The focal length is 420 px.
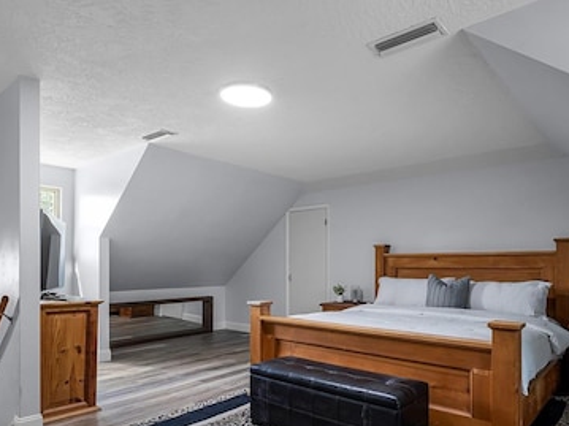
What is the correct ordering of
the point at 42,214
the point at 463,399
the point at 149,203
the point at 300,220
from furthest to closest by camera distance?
1. the point at 300,220
2. the point at 149,203
3. the point at 42,214
4. the point at 463,399

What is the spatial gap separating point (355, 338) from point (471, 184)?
108 inches

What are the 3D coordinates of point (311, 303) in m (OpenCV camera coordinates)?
(0.42, 1.40, 6.22)

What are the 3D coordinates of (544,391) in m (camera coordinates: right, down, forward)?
(2.00, 1.38, 3.01)

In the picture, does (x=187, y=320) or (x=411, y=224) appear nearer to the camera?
(x=411, y=224)

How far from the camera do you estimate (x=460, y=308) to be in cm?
405

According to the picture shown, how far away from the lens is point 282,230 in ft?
22.1

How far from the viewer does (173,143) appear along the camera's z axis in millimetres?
4435

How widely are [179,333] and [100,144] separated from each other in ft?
11.4

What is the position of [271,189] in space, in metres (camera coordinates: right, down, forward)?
(-0.17, -0.31, 6.07)

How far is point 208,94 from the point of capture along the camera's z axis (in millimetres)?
3204

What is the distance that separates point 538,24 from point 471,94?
1.03m

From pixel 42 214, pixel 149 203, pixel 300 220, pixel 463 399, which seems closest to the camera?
pixel 463 399

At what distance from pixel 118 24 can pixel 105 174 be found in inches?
118

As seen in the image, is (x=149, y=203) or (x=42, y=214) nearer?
(x=42, y=214)

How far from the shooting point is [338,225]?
238 inches

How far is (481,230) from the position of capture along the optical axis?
4682 mm

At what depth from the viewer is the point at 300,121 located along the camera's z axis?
372cm

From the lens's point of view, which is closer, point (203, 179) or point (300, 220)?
point (203, 179)

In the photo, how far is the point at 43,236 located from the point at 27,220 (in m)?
0.59

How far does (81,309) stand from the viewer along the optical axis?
335 centimetres

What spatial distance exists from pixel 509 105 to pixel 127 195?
3.89 metres

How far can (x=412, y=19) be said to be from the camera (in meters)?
2.21
